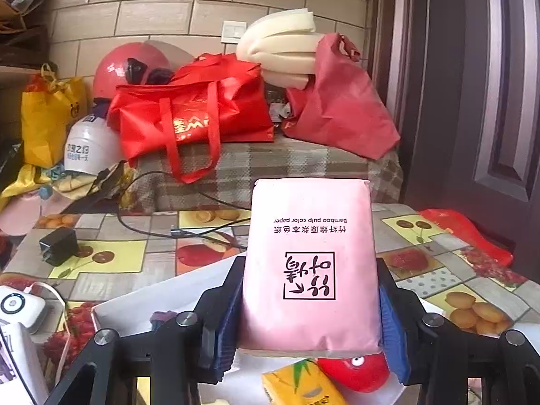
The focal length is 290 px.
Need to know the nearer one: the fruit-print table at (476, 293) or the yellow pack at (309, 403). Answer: The yellow pack
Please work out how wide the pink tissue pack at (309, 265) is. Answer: Approximately 4.5 centimetres
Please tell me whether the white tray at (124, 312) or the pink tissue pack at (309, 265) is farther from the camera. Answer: The white tray
